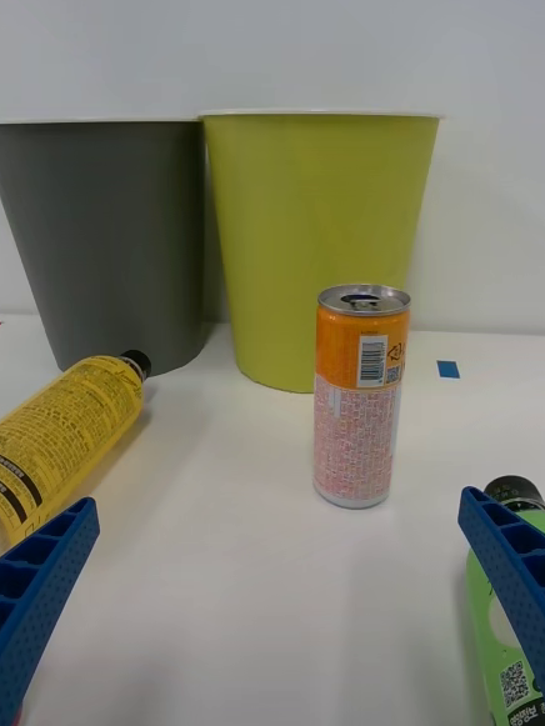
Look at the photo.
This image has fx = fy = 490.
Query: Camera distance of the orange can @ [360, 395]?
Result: Roughly 271 millimeters.
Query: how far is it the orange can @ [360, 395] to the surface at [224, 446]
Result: Around 142 millimeters, point to point.
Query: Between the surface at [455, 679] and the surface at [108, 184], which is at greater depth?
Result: That would be the surface at [108, 184].
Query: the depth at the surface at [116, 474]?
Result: I'd say 347 millimeters.
